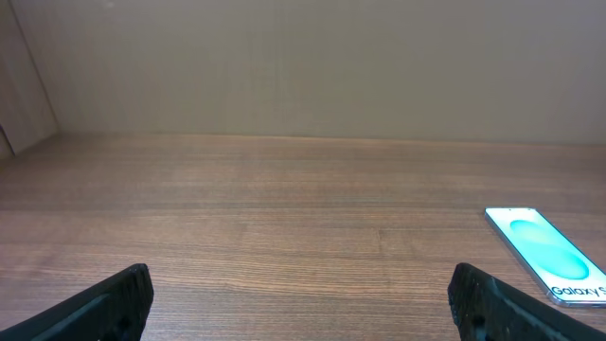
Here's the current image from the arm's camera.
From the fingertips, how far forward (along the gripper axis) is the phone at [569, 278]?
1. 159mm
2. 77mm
1
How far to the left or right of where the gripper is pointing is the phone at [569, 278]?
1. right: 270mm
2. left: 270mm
1
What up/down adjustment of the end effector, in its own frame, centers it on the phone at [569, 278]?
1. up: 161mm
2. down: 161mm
2
